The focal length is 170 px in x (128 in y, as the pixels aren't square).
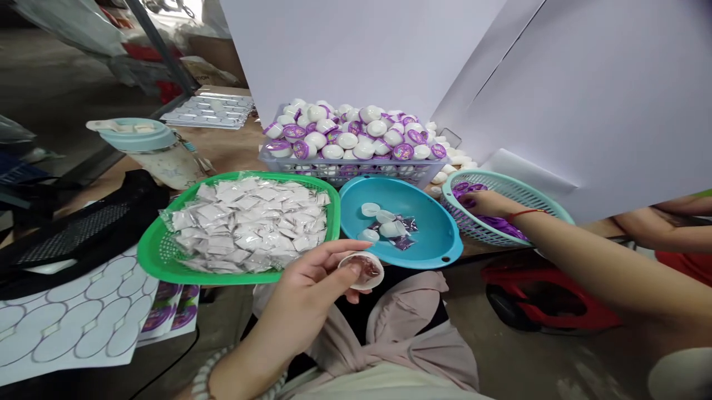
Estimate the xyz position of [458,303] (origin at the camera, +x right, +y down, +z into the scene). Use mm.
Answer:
(618, 797, 1033)

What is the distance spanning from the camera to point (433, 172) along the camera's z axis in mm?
443

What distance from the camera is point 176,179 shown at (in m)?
0.382

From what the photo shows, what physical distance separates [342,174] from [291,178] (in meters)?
0.117

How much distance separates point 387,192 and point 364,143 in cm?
16.3

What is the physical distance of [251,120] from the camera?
70.4 cm

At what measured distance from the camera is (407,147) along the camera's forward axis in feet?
1.213

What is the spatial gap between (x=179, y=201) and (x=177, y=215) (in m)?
0.035

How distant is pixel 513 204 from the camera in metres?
0.382

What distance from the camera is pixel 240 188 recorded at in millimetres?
339

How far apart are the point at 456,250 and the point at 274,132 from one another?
452mm

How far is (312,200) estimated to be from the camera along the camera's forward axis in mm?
368

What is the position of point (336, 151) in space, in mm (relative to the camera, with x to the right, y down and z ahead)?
(-36, -138, 359)

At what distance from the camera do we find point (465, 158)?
0.659 m

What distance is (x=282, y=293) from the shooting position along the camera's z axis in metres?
0.152

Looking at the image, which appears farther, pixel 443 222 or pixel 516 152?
pixel 516 152

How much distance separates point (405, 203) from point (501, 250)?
27.5 centimetres

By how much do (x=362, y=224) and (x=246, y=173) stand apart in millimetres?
289

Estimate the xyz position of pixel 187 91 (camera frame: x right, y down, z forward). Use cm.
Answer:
(-71.1, -62.8, 73.9)
